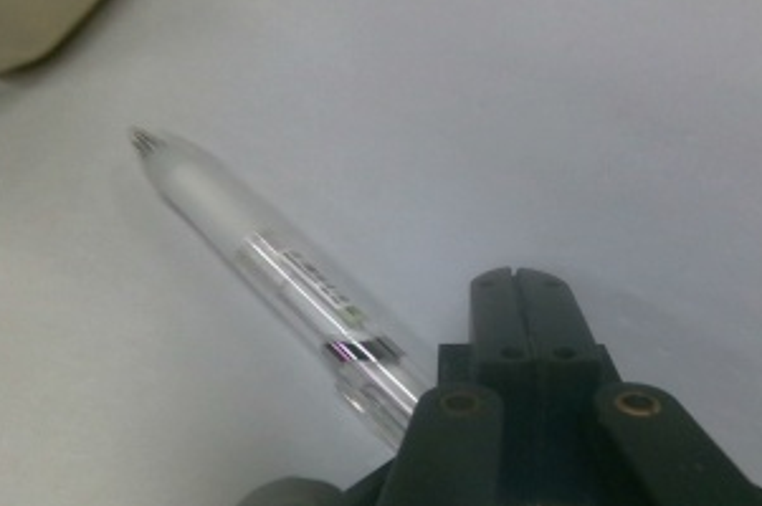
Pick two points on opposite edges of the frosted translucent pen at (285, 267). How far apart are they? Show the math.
True size: about 1.4 cm
Edges: (259, 291), (304, 251)
Size in pixels = sqrt((304 - 259)^2 + (291 - 251)^2) = 60 px
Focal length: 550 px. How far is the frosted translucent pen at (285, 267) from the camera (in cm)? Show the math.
Depth = focal length * true size / size in pixels = 550 * 1.4 / 60 = 12.8 cm
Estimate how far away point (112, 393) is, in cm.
11.7
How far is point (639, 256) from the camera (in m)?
0.122
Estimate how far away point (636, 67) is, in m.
0.145
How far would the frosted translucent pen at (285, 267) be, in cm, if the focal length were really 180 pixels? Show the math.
Depth = focal length * true size / size in pixels = 180 * 1.4 / 60 = 4.2 cm
